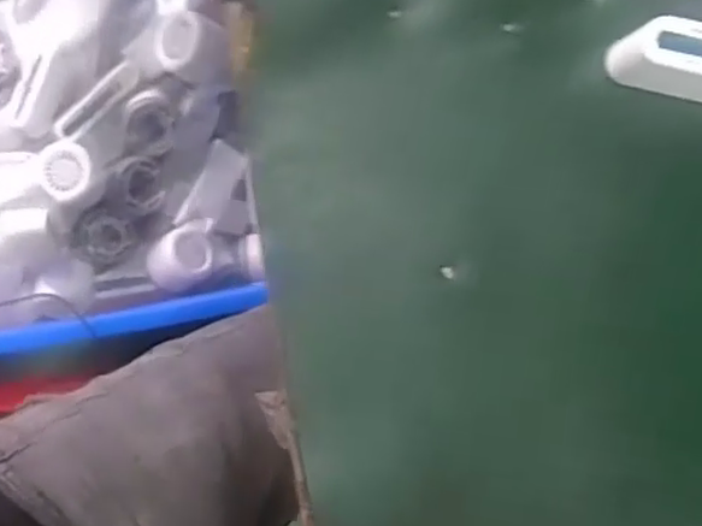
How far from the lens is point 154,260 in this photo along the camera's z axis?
760mm

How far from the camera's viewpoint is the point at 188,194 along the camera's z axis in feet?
2.575

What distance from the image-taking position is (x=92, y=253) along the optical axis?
0.767 metres

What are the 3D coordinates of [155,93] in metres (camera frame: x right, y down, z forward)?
(-0.191, -0.160, 0.757)

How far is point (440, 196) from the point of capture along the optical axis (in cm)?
40.8

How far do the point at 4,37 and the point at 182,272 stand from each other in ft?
0.876

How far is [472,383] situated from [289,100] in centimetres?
17.0

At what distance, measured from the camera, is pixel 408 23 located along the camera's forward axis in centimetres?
41.7

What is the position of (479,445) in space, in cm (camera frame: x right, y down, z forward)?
(6.5, 9.6, 40.1)

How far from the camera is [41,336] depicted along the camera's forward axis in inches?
25.87

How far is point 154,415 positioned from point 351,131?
22.9 centimetres

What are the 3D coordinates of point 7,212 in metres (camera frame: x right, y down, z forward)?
(-0.290, -0.043, 0.631)

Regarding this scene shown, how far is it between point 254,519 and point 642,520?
0.807 feet

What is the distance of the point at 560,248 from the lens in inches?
16.01

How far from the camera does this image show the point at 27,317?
2.416 ft

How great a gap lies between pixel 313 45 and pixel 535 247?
149mm

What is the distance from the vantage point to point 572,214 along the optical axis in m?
0.407

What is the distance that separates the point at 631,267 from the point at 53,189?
0.506 metres
